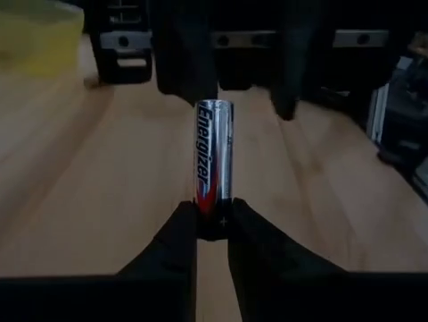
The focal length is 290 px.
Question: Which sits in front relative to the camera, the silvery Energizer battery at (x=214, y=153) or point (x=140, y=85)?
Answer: the silvery Energizer battery at (x=214, y=153)

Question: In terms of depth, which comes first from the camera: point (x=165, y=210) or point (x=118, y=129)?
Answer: point (x=165, y=210)

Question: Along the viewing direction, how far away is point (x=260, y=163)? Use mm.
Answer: 367 millimetres

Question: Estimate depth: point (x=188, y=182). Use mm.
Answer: 287 millimetres

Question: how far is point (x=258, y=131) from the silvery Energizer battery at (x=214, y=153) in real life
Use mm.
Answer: 354 millimetres

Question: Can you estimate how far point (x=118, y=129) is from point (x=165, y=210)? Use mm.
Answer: 129 millimetres

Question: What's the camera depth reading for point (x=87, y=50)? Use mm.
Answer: 482 millimetres

